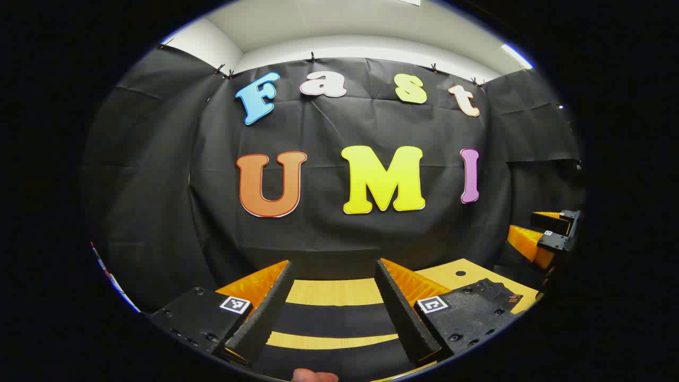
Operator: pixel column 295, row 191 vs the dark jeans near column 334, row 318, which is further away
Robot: Pixel column 295, row 191
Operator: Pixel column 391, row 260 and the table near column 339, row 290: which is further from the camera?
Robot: Pixel column 391, row 260
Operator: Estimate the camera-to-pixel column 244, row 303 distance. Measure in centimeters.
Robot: 6.0 centimetres
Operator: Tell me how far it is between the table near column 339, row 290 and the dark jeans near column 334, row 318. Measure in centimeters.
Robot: 18.6 centimetres
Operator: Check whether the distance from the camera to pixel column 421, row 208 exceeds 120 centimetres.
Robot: Nope
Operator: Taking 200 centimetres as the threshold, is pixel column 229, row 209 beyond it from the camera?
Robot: Nope
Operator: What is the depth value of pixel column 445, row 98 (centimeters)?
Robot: 64.3 centimetres
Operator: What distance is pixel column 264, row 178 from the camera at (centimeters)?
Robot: 65.4 centimetres
